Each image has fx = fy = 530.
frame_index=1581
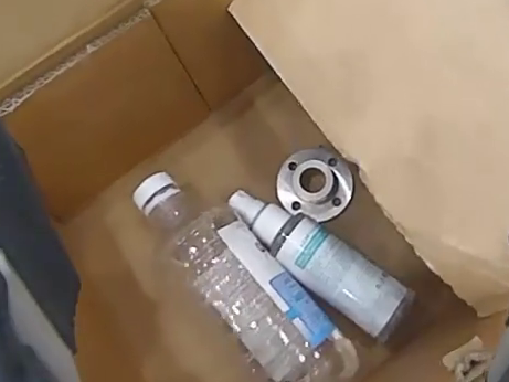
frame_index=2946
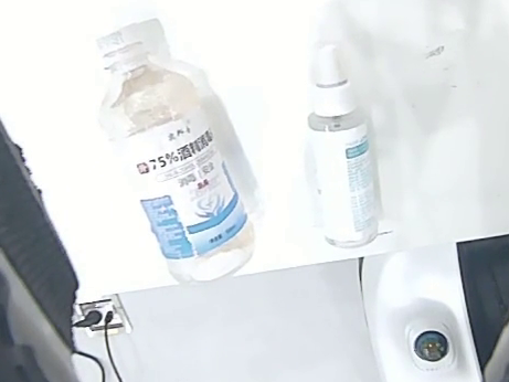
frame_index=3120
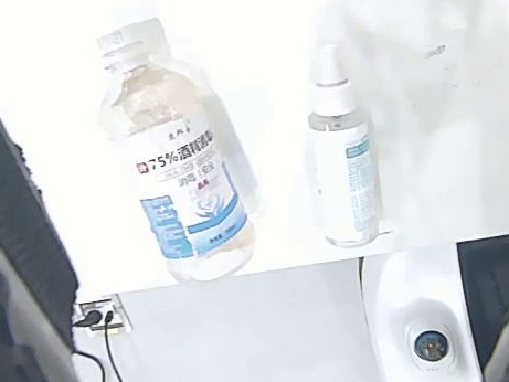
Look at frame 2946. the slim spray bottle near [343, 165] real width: 4.4 cm.
